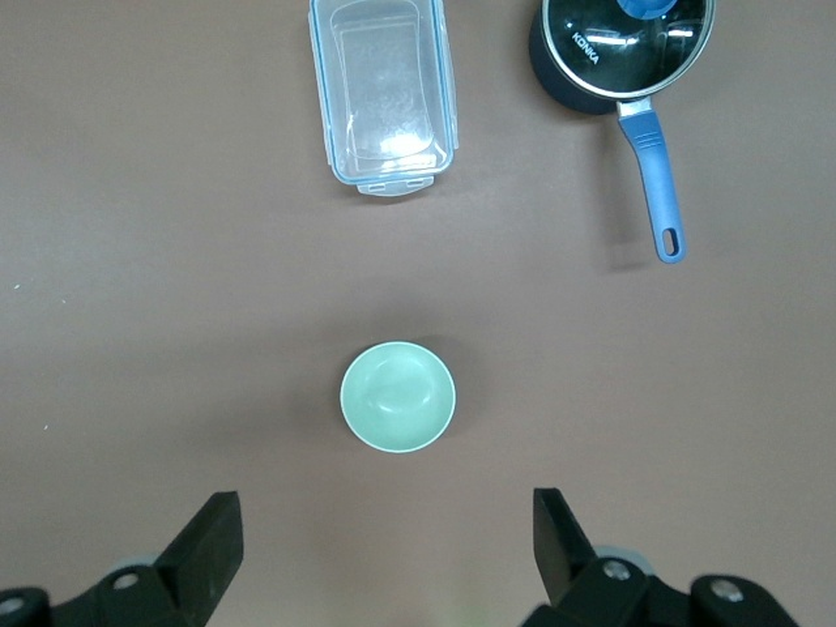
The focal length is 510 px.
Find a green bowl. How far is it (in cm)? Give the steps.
Position in the image: (399, 391)
Edge pixels: (358, 357), (437, 437)
Span in the image = √((437 − 358)² + (437 − 357)²) = 112 px
Actual span ≈ 13.5 cm
Distance from the camera = focal length × actual span ÷ span in the image = 510 × 13.5 ÷ 112 = 61.5 cm
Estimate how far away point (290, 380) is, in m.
0.64
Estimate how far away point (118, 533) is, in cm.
66.6
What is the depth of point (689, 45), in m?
0.51
